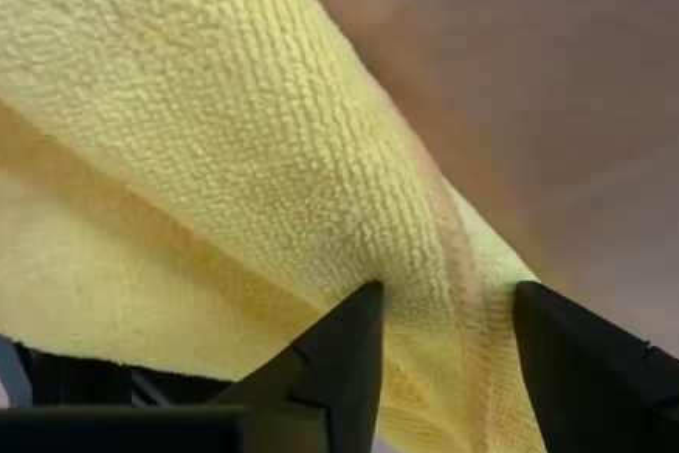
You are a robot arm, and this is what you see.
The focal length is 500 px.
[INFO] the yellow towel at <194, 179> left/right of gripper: Left
